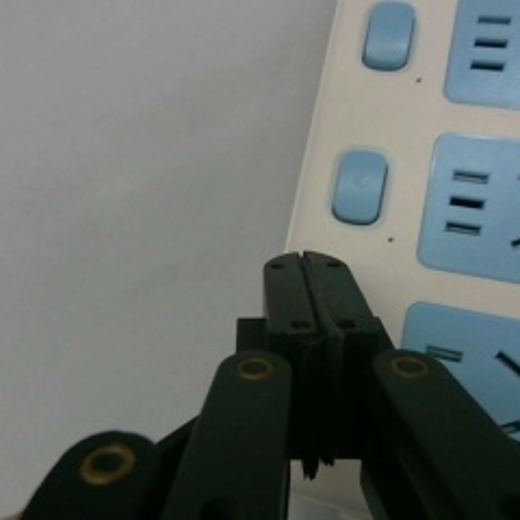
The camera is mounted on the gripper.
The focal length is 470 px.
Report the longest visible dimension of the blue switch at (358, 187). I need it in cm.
1.8
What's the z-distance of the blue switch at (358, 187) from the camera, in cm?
11.4
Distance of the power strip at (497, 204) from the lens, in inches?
4.3
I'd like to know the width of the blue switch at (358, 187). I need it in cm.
1.2
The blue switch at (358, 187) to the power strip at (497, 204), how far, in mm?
32
